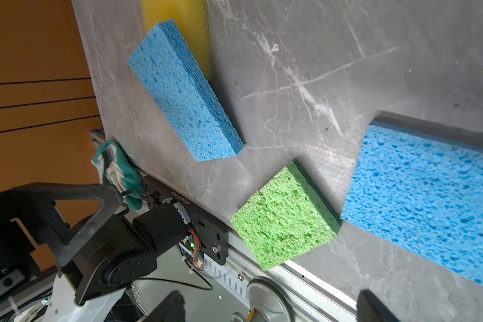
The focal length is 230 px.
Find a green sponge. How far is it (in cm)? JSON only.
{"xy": [285, 222], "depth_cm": 21.8}
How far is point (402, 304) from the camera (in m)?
0.196
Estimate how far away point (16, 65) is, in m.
0.386
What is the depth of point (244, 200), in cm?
27.5
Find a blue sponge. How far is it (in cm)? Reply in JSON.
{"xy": [162, 62], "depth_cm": 20.3}
